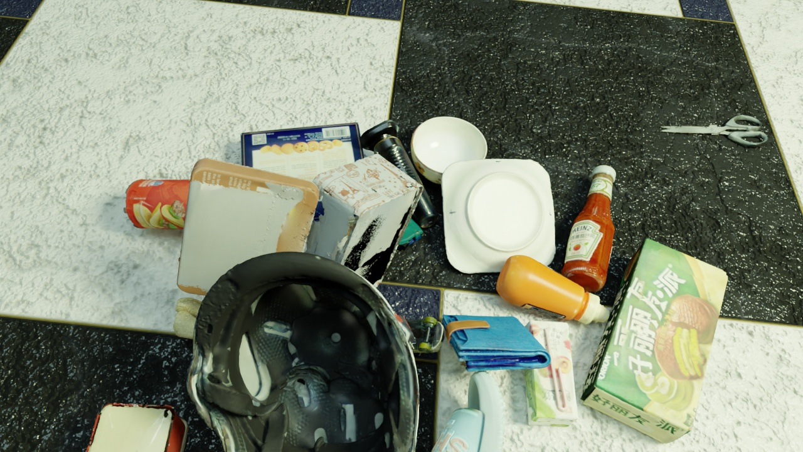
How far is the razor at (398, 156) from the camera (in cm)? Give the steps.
Opposite edges: (374, 125), (422, 228)
True size across the view ≈ 16.5 cm
Size in pixels = sqrt((422 - 374)^2 + (228 - 125)^2) = 114 px
Focal length ≈ 580 px
Distance = focal length * true size / size in pixels = 580 * 16.5 / 114 = 83.9 cm
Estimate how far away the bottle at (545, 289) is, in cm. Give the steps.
Opposite edges: (504, 264), (606, 321)
True size across the view ≈ 15.3 cm
Size in pixels = sqrt((606 - 504)^2 + (321 - 264)^2) = 117 px
Distance = focal length * true size / size in pixels = 580 * 15.3 / 117 = 75.8 cm
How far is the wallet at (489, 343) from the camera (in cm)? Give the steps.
Opposite edges: (443, 318), (549, 363)
True size across the view ≈ 13.8 cm
Size in pixels = sqrt((549 - 443)^2 + (363 - 318)^2) = 115 px
Distance = focal length * true size / size in pixels = 580 * 13.8 / 115 = 69.6 cm
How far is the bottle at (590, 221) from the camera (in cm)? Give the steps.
Opposite edges: (607, 164), (582, 286)
True size across the view ≈ 17.8 cm
Size in pixels = sqrt((607 - 582)^2 + (286 - 164)^2) = 125 px
Distance = focal length * true size / size in pixels = 580 * 17.8 / 125 = 82.6 cm
